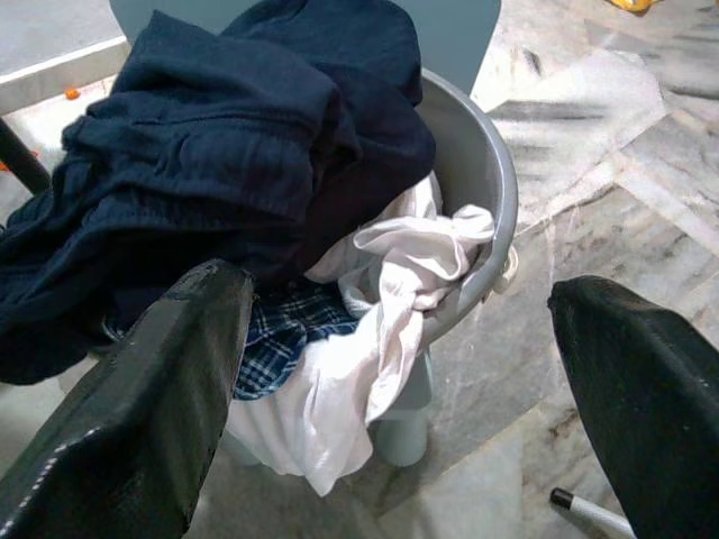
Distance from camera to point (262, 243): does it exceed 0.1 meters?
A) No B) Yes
B)

